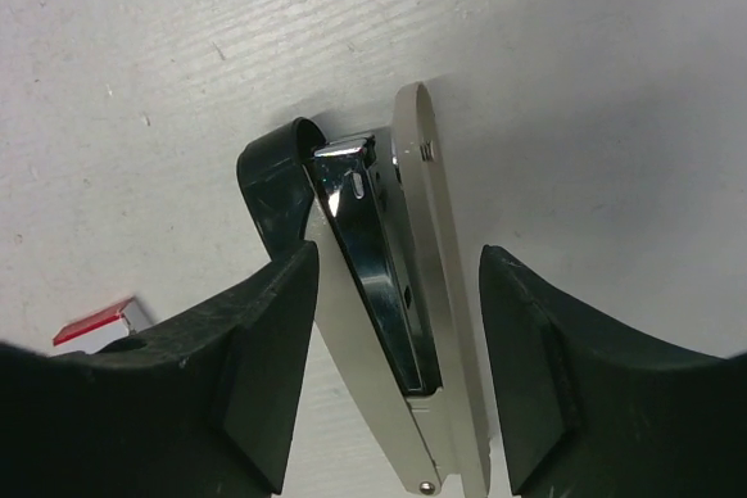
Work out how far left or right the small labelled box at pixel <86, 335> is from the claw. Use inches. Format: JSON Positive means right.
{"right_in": -5.0}
